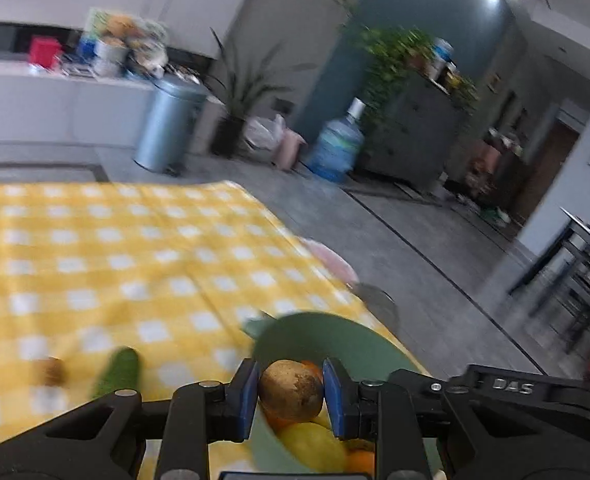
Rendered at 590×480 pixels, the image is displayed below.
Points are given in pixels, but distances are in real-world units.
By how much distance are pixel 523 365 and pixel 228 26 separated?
93.12 inches

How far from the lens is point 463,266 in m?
2.486

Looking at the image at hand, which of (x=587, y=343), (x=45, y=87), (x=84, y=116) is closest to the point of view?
(x=45, y=87)

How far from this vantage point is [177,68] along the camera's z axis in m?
1.782

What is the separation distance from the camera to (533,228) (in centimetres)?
384.1

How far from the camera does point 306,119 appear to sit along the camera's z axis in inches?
103.15

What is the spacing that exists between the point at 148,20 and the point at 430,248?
2.135 m

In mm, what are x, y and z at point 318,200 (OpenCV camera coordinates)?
(133, -229, 2214)

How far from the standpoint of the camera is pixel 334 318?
37.6cm

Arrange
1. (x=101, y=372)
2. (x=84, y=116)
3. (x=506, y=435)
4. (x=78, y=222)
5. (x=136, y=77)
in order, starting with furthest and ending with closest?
1. (x=136, y=77)
2. (x=84, y=116)
3. (x=78, y=222)
4. (x=101, y=372)
5. (x=506, y=435)

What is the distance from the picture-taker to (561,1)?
254.2cm

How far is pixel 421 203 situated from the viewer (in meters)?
3.426

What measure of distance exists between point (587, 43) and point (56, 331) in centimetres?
442.4

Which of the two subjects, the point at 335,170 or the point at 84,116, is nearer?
the point at 84,116

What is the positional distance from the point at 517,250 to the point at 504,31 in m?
2.474

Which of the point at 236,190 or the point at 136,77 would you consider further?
the point at 136,77

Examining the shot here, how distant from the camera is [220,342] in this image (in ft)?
1.269

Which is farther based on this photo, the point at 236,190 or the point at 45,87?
the point at 45,87

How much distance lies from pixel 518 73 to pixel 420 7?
2.324 meters

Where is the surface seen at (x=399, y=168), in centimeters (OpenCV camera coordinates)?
(88.5, -62.2, 318.4)

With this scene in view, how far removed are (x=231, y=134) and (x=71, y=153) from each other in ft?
2.951

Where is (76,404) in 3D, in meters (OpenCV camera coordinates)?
(-0.175, 0.126, 0.251)

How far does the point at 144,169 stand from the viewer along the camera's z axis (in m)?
1.603
